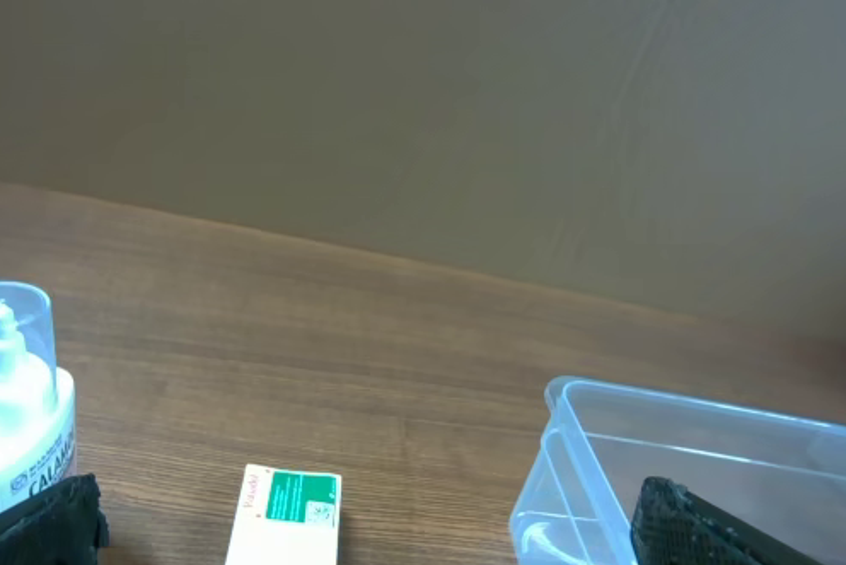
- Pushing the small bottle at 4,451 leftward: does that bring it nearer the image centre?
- no
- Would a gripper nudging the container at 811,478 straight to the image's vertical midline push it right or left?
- left
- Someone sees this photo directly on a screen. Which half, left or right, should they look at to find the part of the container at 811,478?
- right
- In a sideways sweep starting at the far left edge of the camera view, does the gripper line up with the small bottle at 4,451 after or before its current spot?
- before
